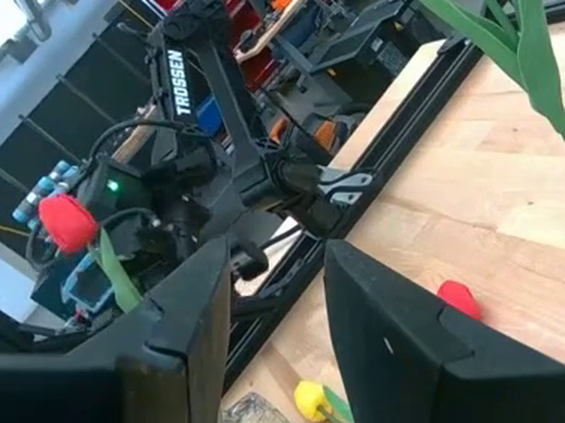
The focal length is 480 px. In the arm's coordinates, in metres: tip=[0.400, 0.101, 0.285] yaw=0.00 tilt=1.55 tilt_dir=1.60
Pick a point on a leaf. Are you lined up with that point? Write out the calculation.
Leaf: at (537, 56)
Going straight down, the gripper lands: below the picture
Offset right in the picture ≈ 0.099 m
Offset up in the picture ≈ 0.127 m
Picture right, in the arm's axes = (cos(yaw), sin(yaw)) = (cos(0.00), sin(0.00)) = (1.000, 0.000)
Picture up, in the arm's axes = (-sin(yaw), cos(yaw)) = (0.000, 1.000)
Move = offset right × picture right + offset up × picture up = 0.099 × (1.000, 0.000) + 0.127 × (0.000, 1.000) = (0.099, 0.127) m
Goal = tip + move = (0.400, 0.101) + (0.099, 0.127) = (0.499, 0.228) m
Length of the move = √(0.099² + 0.127²) = 0.161 m
Lined up (within 0.02 m)? 0.161 ≥ 0.02, so no
